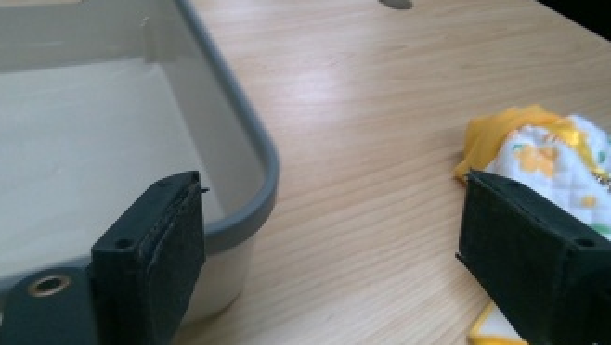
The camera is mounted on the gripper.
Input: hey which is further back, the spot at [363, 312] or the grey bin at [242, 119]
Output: the spot at [363, 312]
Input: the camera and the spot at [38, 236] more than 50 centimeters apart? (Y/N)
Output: N
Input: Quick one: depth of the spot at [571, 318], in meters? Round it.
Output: 0.07 meters
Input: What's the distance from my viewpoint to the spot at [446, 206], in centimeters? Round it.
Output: 29 centimeters
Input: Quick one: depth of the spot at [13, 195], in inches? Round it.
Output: 9 inches
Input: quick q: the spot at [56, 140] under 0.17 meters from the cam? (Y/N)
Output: N
